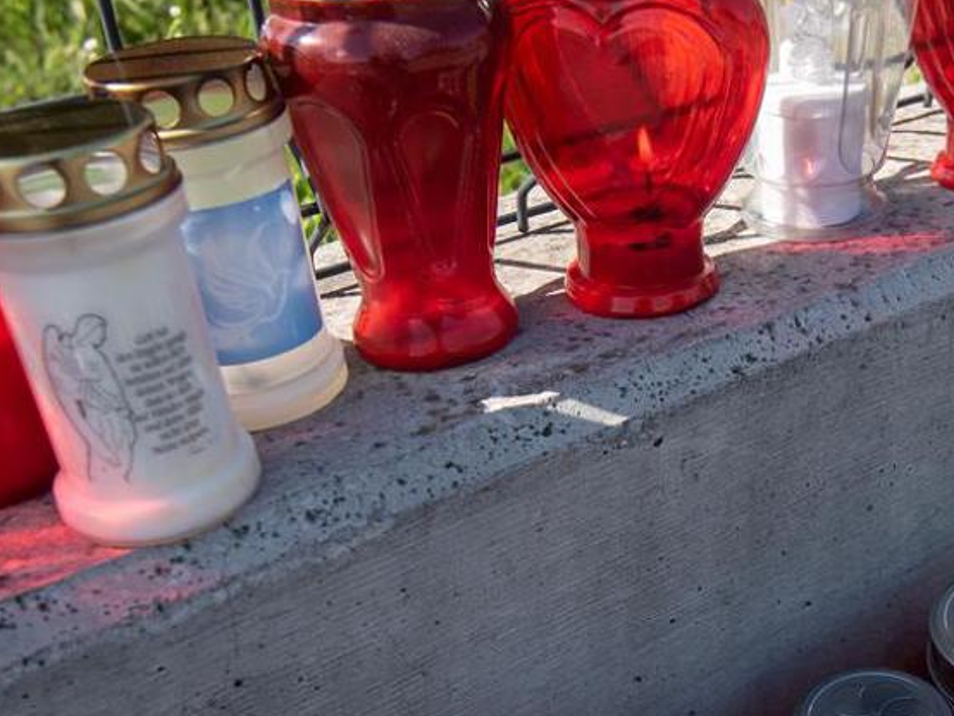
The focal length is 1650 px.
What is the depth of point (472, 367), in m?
0.70
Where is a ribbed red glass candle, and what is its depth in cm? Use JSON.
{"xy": [400, 104], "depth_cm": 61.9}
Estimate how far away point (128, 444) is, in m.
0.58
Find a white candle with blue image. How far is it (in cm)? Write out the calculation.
Pixel: (236, 219)
Opposite edges: (179, 42), (300, 419)
Apparent span = √((300 - 179)² + (419 - 42)²) = 396 px
Actual span ≈ 15.2 cm
Distance from the camera = focal length × actual span / apparent span = 1650 × 15.2 / 396 = 63.3 cm
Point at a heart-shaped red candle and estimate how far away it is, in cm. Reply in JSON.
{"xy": [631, 78], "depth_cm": 66.1}
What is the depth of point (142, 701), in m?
0.59
